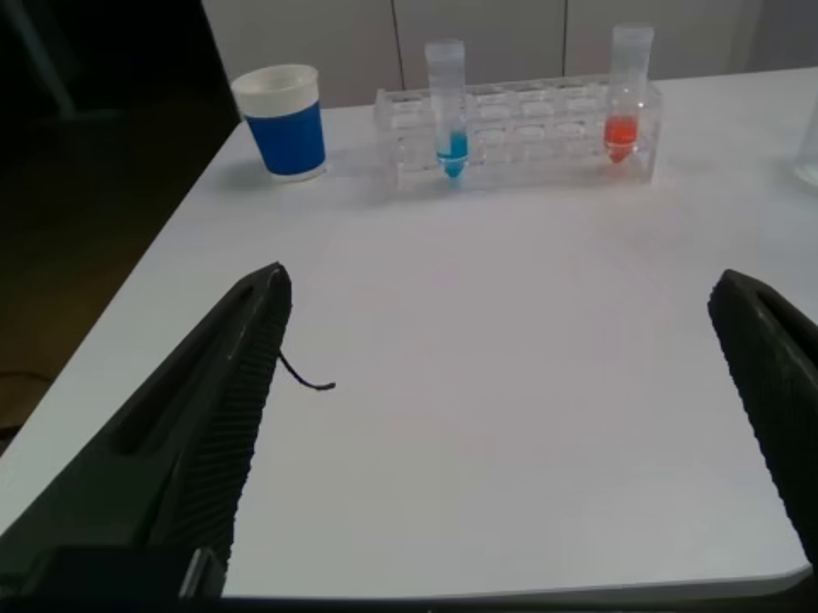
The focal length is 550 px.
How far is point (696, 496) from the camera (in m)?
0.261
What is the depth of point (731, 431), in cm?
28.6
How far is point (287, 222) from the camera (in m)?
0.483
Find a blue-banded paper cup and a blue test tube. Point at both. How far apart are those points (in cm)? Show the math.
Blue-banded paper cup: at (275, 91), depth: about 47.2 cm
Blue test tube: at (445, 51), depth: about 43.6 cm
Gap across the image: about 14.8 cm
Depth gap = 47.2 - 43.6 = 3.6 cm
Straight-line distance = sqrt(gap across the image^2 + depth gap^2) = sqrt(14.8^2 + 3.6^2) = 15.2 cm
